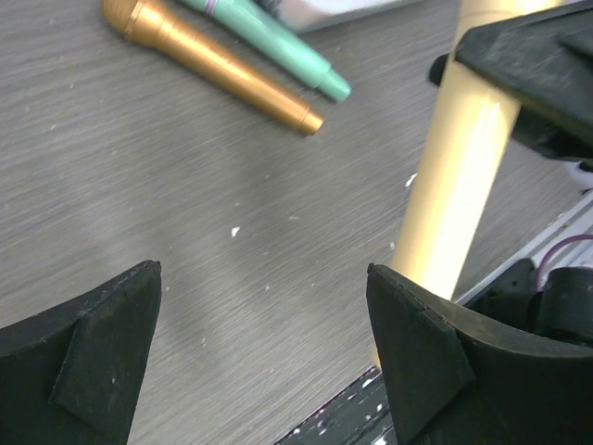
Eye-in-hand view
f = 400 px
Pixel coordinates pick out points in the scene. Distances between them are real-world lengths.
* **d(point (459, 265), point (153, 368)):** 0.263m
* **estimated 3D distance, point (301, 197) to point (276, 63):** 0.147m
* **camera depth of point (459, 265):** 0.192m
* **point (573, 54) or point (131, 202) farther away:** Point (131, 202)
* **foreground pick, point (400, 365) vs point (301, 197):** Point (400, 365)
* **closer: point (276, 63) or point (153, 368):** Point (153, 368)
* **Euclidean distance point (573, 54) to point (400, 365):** 0.135m
